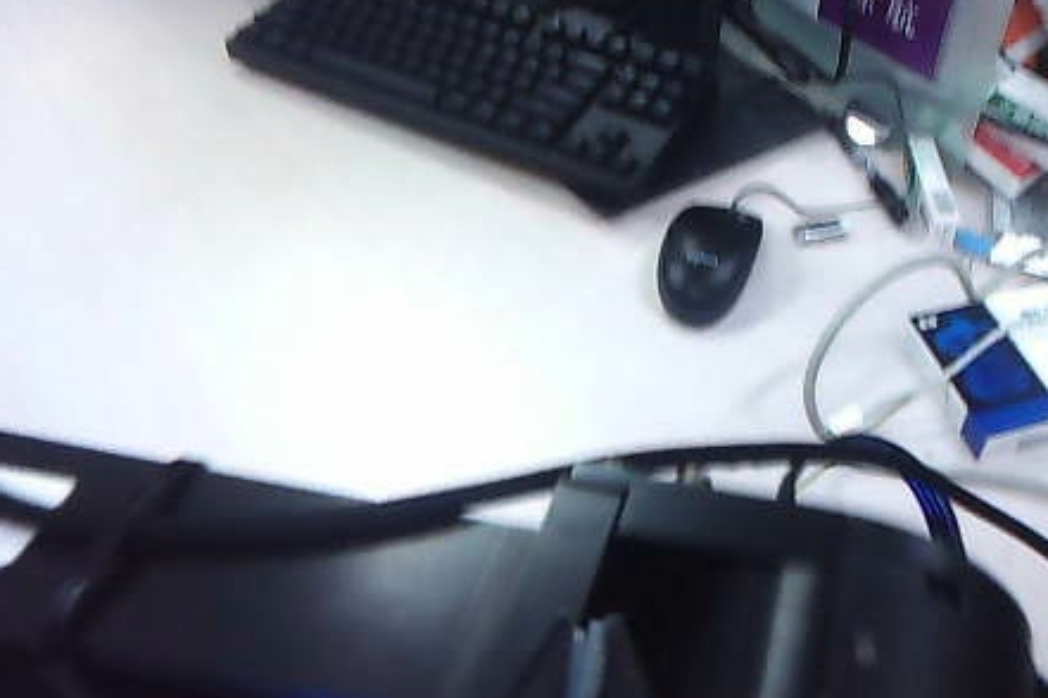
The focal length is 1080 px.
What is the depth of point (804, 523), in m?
0.151
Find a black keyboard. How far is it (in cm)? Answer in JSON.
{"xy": [547, 89], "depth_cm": 78.5}
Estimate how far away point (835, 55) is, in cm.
82.2
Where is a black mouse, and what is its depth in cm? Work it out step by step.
Position in the image: (711, 243)
Edge pixels: (660, 246), (744, 280)
Apparent span = sqrt((744 - 660)**2 + (280 - 246)**2) = 91 px
Real span ~ 5.8 cm
Distance = focal length * real span / apparent span = 1080 * 5.8 / 91 = 68.8 cm
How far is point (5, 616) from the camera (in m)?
0.153
